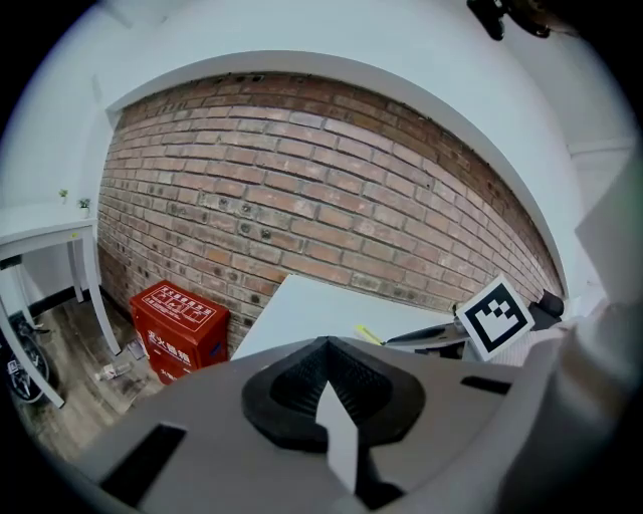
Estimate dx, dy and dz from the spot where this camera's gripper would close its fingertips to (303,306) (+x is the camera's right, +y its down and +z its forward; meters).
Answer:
(-0.050, 0.055, 0.219)

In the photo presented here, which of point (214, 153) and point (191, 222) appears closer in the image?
point (214, 153)

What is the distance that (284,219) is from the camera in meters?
0.461

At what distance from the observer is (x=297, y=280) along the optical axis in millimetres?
456

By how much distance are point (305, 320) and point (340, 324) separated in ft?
0.244

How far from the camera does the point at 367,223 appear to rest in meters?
0.467

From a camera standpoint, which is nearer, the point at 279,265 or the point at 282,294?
the point at 282,294

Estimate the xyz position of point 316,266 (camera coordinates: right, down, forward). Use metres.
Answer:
(-0.019, 0.027, 0.492)

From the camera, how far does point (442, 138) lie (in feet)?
1.302

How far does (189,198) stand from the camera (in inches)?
17.09

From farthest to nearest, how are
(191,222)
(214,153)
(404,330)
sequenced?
(191,222) → (214,153) → (404,330)

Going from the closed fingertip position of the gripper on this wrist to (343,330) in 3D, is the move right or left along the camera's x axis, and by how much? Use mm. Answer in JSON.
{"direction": "right", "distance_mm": 33}

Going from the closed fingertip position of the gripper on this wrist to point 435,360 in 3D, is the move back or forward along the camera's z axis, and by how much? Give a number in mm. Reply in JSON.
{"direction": "back", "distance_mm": 51}

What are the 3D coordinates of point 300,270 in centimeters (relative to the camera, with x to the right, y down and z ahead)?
(-7.2, 4.0, 49.4)

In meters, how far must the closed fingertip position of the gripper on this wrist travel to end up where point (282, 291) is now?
0.276

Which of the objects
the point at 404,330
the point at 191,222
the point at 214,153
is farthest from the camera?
the point at 191,222

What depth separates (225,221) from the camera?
45.6 centimetres

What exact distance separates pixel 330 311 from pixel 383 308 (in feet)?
0.664

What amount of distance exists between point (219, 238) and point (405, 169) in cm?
67.9

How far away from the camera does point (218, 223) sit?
45.7cm

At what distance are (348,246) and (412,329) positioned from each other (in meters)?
0.311

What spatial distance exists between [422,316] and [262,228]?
24.52 inches

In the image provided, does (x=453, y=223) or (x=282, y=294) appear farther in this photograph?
(x=453, y=223)

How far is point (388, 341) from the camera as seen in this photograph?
0.671 ft

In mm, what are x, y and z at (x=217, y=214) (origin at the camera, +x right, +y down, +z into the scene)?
(-363, -153, 451)

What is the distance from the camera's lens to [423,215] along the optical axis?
46.2 centimetres

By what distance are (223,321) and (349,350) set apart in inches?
22.82
